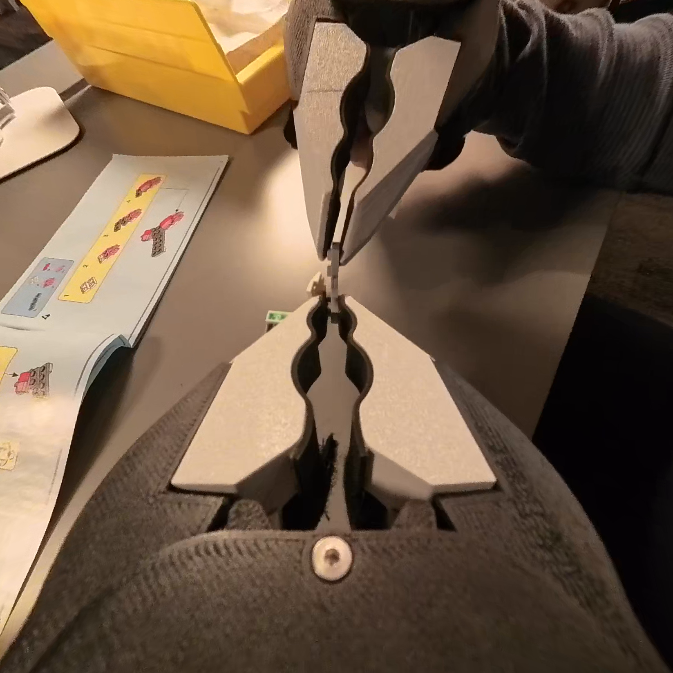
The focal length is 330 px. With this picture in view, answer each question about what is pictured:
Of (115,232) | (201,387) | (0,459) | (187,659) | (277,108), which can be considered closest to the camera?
(187,659)

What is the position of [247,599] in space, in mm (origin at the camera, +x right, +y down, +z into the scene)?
(-12, 36, 46)

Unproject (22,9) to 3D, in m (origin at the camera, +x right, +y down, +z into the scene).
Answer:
(-2.562, -2.673, 2.659)

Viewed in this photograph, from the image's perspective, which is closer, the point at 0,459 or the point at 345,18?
the point at 345,18

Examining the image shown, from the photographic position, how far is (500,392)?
0.599 feet

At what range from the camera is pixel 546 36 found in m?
0.188

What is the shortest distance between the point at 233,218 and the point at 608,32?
0.878 feet

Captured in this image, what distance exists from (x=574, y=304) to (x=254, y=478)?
216 mm

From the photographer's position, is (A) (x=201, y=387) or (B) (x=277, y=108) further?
(B) (x=277, y=108)

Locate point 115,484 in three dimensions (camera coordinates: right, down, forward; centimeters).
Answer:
(-4.3, 2.9, 6.4)

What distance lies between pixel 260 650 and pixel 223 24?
416 millimetres

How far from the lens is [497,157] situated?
26.7 centimetres

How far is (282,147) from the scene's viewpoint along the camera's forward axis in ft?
1.001

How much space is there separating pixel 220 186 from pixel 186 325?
0.140m

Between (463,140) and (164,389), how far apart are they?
0.757 feet

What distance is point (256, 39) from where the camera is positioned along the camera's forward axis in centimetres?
28.4

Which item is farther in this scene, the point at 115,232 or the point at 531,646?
the point at 115,232

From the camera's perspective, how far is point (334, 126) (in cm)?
13.5

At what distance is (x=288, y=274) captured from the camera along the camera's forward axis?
236 millimetres

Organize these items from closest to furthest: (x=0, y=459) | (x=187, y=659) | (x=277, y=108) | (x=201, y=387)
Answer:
(x=187, y=659) < (x=201, y=387) < (x=0, y=459) < (x=277, y=108)

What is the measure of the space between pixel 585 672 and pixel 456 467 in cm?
3.2

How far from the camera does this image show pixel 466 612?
45mm

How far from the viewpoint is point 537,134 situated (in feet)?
0.723
